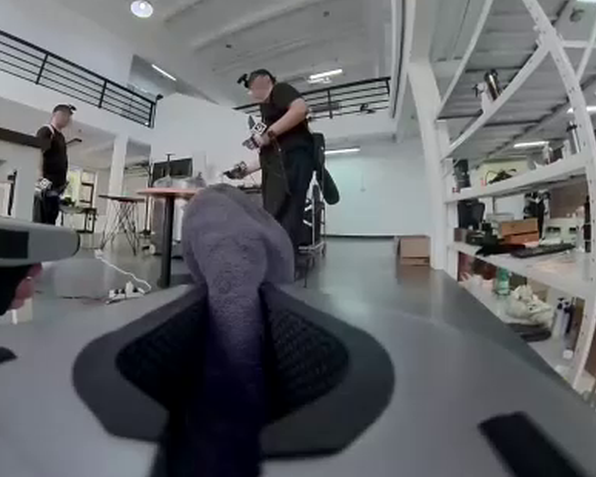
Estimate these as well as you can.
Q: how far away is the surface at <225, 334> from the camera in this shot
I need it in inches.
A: About 4.0 in.
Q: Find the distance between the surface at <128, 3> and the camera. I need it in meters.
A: Estimated at 2.795 m.
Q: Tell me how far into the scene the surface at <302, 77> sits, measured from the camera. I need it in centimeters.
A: Around 678.9 cm.
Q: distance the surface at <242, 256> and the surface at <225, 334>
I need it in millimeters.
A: 36 mm
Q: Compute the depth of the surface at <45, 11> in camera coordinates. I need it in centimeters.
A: It's 132.6 cm away.
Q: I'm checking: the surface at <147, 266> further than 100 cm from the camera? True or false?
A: true
